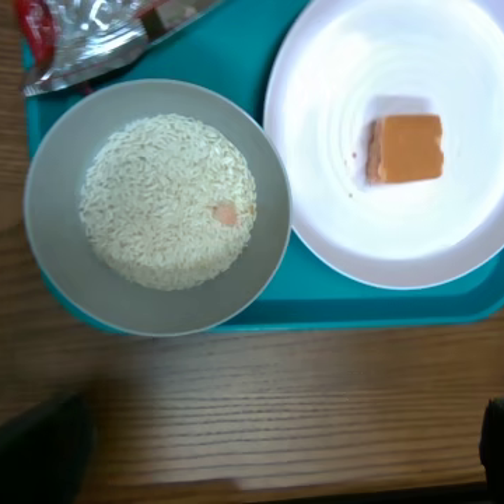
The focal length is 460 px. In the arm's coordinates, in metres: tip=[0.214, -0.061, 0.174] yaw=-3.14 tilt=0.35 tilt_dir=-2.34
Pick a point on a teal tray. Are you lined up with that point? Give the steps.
Teal tray: at (217, 55)
Spot straight below the gripper: (212, 253)
Gap right in the image: about 0.006 m
Gap up in the image: about 0.107 m
Image right, in the arm's axes = (cos(yaw), sin(yaw)) = (cos(-3.14), sin(-3.14)) = (-1.000, -0.002)
Image up, in the arm's axes = (-sin(yaw), cos(yaw)) = (0.002, -1.000)
Move = gap right * image right + gap up * image up = 0.006 * (-1.000, -0.002) + 0.107 * (0.002, -1.000) = (-0.006, -0.107) m
Goal = tip + move = (0.214, -0.061) + (-0.006, -0.107) = (0.208, -0.168) m
Distance to move = sqrt((-0.006)^2 + (-0.107)^2) = 0.107 m
Lined up (within 0.02 m)? 0.107 >= 0.02, so no
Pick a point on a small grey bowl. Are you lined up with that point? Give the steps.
Small grey bowl: at (136, 310)
Spot straight below the gripper: (212, 253)
Gap right in the image: about -0.041 m
Gap up in the image: about -0.024 m
Image right, in the arm's axes = (cos(yaw), sin(yaw)) = (cos(-3.14), sin(-3.14)) = (-1.000, -0.002)
Image up, in the arm's axes = (-sin(yaw), cos(yaw)) = (0.002, -1.000)
Move = gap right * image right + gap up * image up = -0.041 * (-1.000, -0.002) + (-0.024) * (0.002, -1.000) = (0.041, 0.024) m
Goal = tip + move = (0.214, -0.061) + (0.041, 0.024) = (0.255, -0.037) m
Distance to move = sqrt(0.041^2 + 0.024^2) = 0.048 m
Lined up (within 0.02 m)? 0.048 >= 0.02, so no
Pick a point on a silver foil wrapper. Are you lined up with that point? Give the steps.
Silver foil wrapper: at (88, 35)
Spot straight below the gripper: (212, 253)
Gap right in the image: about -0.054 m
Gap up in the image: about 0.106 m
Image right, in the arm's axes = (cos(yaw), sin(yaw)) = (cos(-3.14), sin(-3.14)) = (-1.000, -0.002)
Image up, in the arm's axes = (-sin(yaw), cos(yaw)) = (0.002, -1.000)
Move = gap right * image right + gap up * image up = -0.054 * (-1.000, -0.002) + 0.106 * (0.002, -1.000) = (0.054, -0.106) m
Goal = tip + move = (0.214, -0.061) + (0.054, -0.106) = (0.268, -0.167) m
Distance to move = sqrt(0.054^2 + (-0.106)^2) = 0.119 m
Lined up (within 0.02 m)? 0.119 >= 0.02, so no
